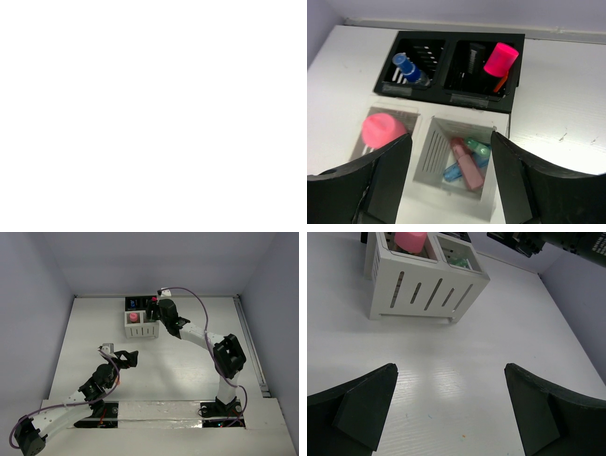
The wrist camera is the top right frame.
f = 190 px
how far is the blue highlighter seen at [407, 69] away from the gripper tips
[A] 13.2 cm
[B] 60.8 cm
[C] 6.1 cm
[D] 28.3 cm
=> A
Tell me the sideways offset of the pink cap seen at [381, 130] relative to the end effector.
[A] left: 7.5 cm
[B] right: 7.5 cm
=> A
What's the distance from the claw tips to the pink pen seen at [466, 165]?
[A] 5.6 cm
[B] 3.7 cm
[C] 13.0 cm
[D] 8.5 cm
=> C
